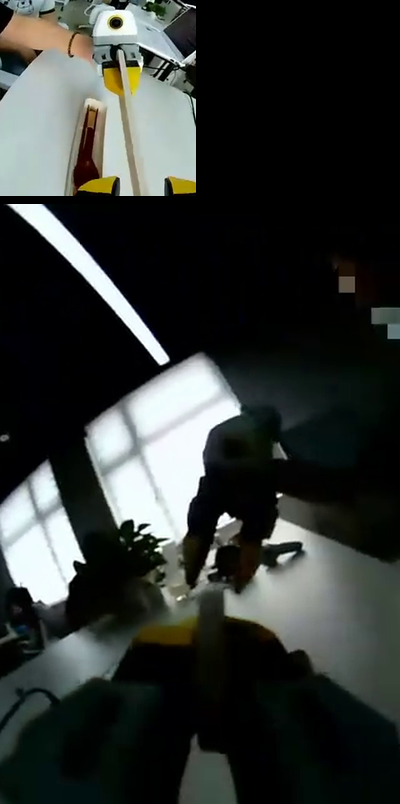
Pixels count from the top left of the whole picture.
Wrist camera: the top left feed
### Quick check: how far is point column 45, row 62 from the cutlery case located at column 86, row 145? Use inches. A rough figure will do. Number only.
10

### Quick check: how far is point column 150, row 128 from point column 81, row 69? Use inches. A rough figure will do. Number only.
10

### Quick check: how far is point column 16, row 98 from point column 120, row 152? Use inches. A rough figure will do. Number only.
9

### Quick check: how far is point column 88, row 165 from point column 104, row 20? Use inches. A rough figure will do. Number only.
9

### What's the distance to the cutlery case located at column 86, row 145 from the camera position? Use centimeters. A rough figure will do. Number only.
27

